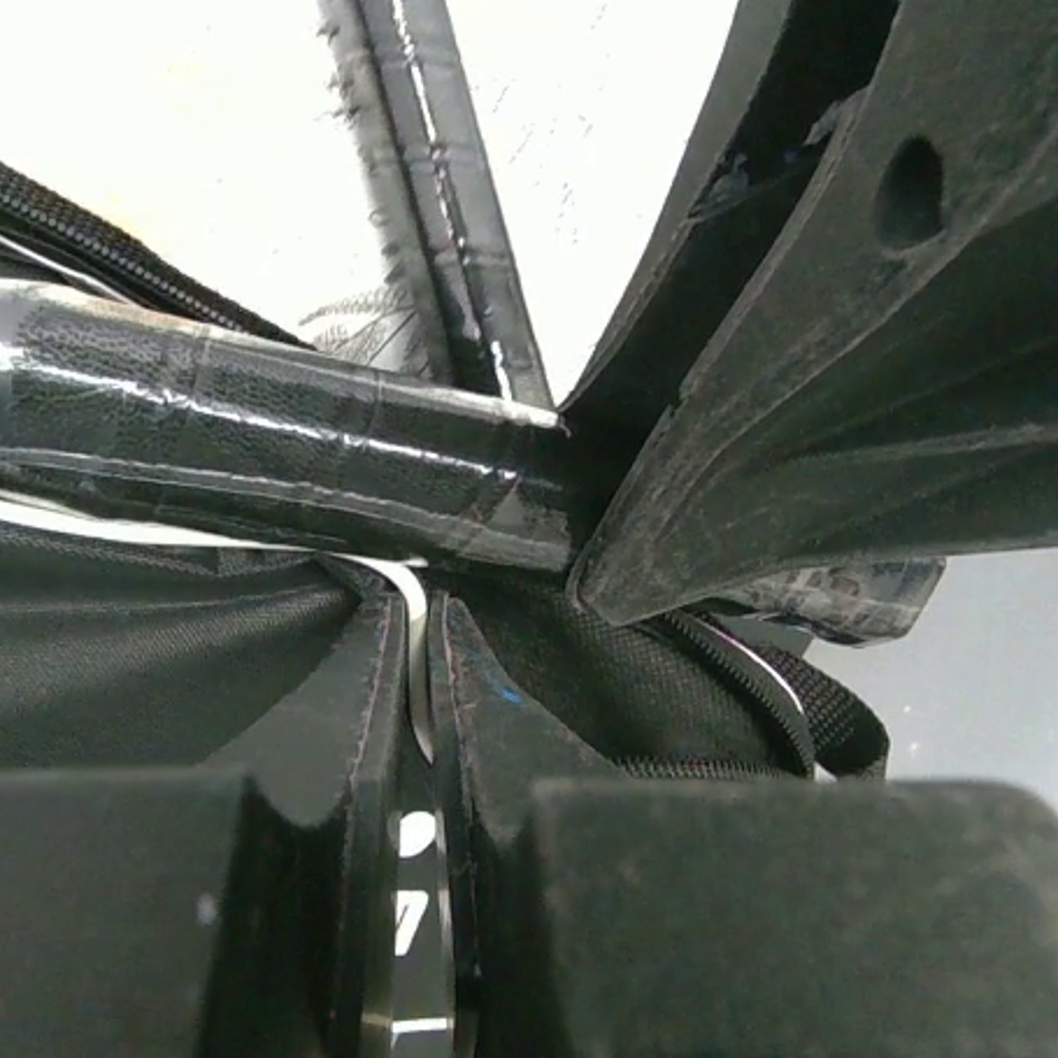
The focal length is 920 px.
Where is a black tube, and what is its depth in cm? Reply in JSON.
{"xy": [31, 389], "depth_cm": 10.3}
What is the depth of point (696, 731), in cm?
19.0
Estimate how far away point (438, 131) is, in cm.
19.8
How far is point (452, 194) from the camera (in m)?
0.199
